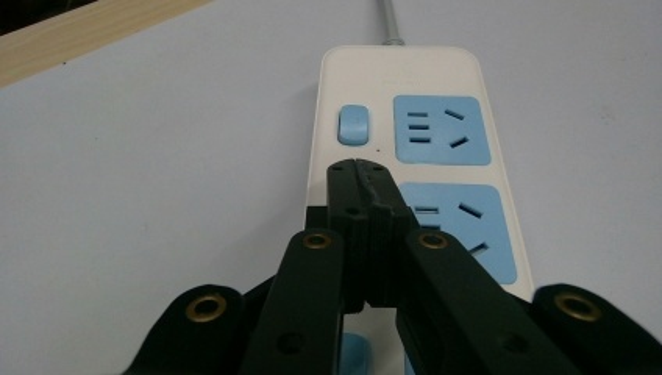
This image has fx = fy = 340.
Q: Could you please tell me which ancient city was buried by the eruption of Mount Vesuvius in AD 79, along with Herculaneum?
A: It was Pompeii.
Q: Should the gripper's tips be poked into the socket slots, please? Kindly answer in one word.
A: No
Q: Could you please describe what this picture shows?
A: A black gripper with its jaws together is held over a white power strip with blue socket panels and a blue switch, lying on a pale surface.
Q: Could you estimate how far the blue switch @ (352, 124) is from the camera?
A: 130 millimetres
